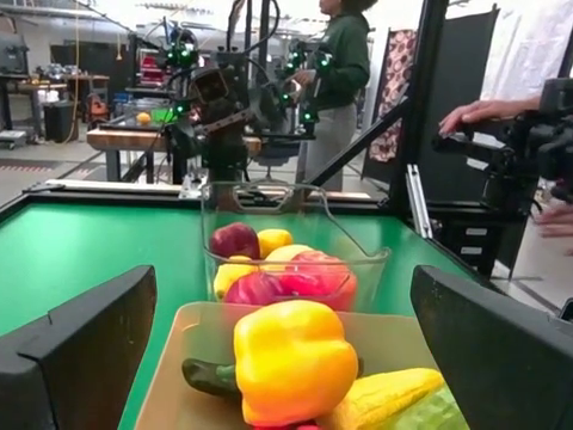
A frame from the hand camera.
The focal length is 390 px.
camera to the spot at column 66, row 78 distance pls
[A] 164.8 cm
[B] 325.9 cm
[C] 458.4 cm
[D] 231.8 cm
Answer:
C
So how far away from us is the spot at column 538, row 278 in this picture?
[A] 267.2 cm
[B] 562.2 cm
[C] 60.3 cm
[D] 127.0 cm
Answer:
A
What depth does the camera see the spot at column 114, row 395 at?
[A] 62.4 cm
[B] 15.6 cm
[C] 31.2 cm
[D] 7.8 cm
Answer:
D
